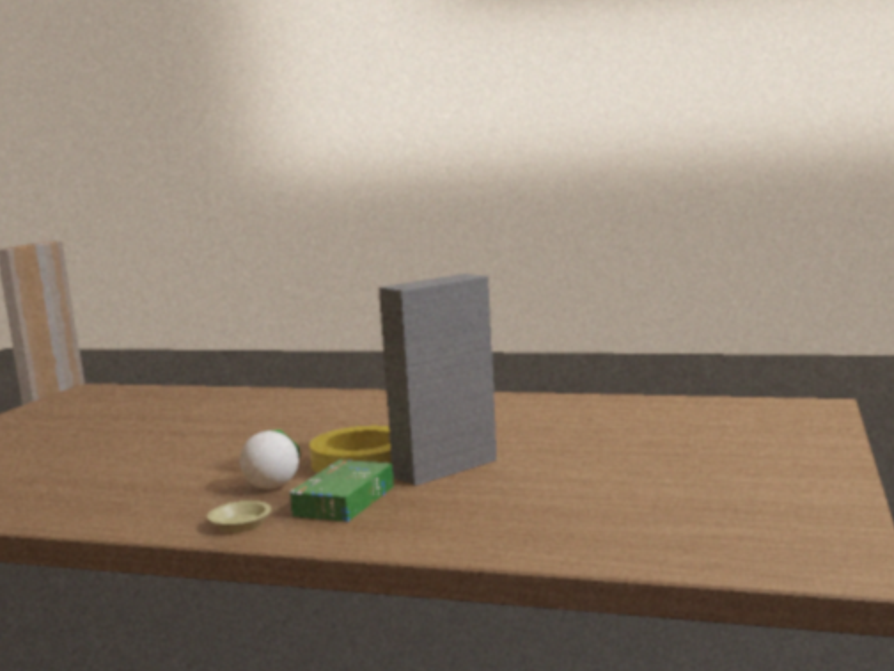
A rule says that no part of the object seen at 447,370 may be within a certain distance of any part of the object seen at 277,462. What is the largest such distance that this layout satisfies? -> 9.3cm
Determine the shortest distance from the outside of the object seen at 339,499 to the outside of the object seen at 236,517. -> 1.8cm
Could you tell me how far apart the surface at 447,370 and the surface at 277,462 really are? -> 18.8cm
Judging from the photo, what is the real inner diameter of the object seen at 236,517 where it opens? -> 4.7cm
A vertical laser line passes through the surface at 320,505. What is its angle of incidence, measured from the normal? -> 89 degrees
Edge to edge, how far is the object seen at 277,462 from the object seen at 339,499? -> 3.6cm
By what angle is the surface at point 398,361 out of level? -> 90 degrees
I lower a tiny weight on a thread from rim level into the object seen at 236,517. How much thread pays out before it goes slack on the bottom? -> 0.9cm
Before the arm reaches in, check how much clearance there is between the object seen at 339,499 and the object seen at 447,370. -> 1.7cm
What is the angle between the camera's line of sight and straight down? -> 79 degrees
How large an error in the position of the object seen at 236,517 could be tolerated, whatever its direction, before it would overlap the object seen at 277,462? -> 4.5cm
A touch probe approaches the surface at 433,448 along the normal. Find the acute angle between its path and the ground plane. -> 0 degrees
